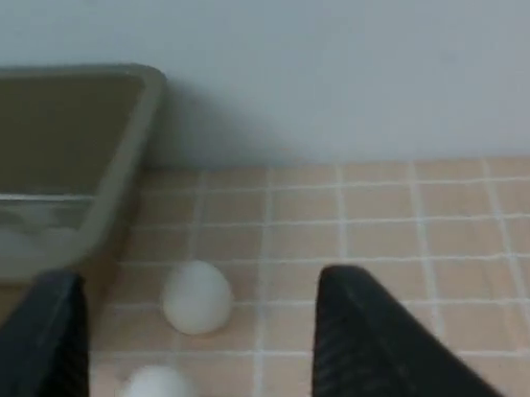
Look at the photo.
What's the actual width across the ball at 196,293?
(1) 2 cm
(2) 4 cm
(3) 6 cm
2

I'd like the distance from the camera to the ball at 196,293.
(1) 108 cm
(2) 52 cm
2

